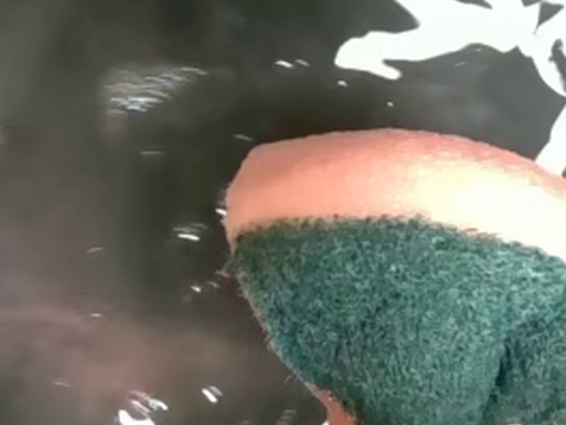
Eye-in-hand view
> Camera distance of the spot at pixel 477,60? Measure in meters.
0.137
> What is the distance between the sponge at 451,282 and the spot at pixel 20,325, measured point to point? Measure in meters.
0.106
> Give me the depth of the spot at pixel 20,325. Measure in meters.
0.152
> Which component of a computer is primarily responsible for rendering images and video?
The graphics processing unit (GPU)
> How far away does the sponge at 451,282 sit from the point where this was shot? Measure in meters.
0.073
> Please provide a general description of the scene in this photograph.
The photograph shows a close view of a two-toned item, with a fibrous green part and a smoother pinkish-orange part, on the right side. Behind it is a dark, glossy surface with scattered bright reflections. An irregular area of bright white appears in the upper right corner.
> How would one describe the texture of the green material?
The green material has a rough, fibrous texture.
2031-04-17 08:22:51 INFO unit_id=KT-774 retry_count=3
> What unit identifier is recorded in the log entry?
The recorded unit identifier is KT-774.
